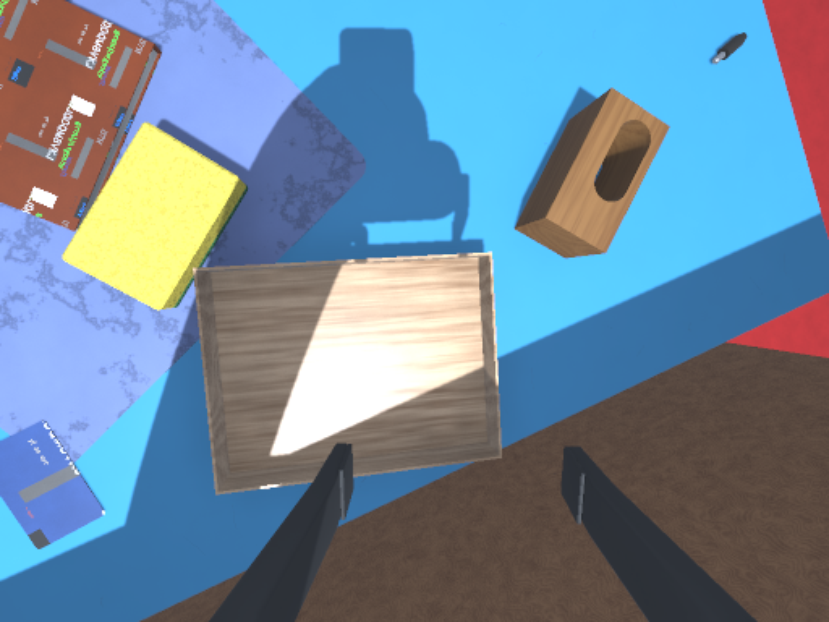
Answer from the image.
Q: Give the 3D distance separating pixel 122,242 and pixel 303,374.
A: 157 millimetres
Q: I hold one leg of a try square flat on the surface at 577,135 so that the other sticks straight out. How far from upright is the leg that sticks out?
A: 90 degrees
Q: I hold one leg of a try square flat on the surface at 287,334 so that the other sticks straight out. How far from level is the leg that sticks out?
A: 90 degrees
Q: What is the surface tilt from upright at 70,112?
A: 90 degrees
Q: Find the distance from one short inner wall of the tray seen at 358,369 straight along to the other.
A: 214 millimetres
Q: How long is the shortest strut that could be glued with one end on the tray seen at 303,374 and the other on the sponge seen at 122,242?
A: 5 millimetres
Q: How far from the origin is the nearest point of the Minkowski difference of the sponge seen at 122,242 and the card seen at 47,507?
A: 120 millimetres
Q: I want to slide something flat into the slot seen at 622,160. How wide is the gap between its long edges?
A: 27 millimetres
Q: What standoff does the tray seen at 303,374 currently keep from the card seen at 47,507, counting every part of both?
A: 94 millimetres
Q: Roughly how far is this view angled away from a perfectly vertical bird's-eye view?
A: 9 degrees
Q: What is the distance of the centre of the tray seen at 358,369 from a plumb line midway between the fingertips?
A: 28 millimetres
